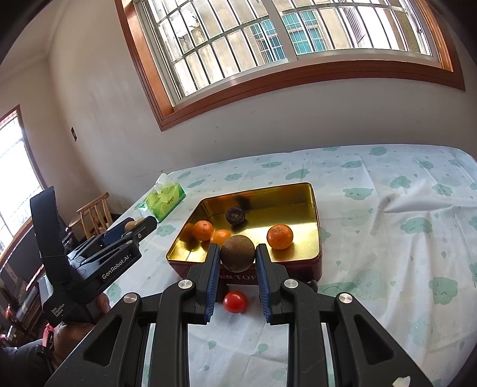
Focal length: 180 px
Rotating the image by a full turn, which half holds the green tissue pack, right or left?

Left.

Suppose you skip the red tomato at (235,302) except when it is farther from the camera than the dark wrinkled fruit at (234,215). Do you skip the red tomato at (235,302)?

Yes.

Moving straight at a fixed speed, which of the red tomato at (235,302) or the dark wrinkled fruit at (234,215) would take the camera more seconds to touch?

The dark wrinkled fruit.

